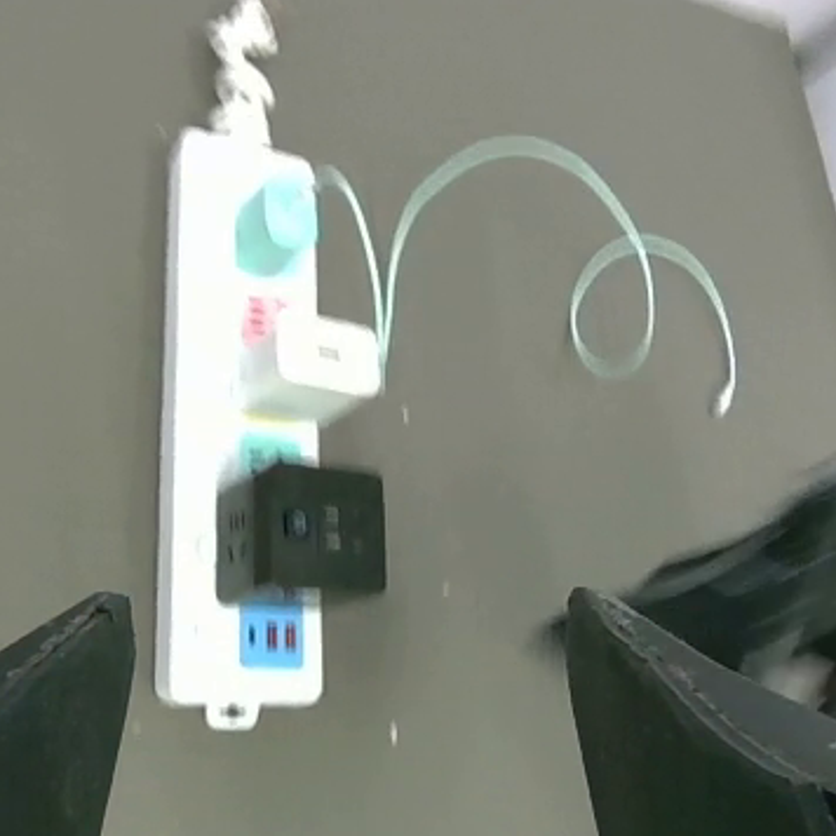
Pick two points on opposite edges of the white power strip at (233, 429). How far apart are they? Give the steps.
Actual size ~ 8.1 cm
Edge pixels: (163, 429), (315, 429)
Size in the image = 315 - 163 = 152 px
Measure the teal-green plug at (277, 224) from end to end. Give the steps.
Actual size ~ 4.8 cm
Edge pixels: (277, 179), (277, 273)
Size in the image = 273 - 179 = 94 px
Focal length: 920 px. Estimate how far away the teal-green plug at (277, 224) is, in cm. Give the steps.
Depth = focal length * actual size / size in the image = 920 * 4.8 / 94 = 47.0 cm
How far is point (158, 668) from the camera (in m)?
0.442
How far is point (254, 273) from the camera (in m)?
0.492
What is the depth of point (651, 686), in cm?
10.3
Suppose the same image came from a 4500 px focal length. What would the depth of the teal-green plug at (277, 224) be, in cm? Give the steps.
Depth = focal length * actual size / size in the image = 4500 * 4.8 / 94 = 229.8 cm
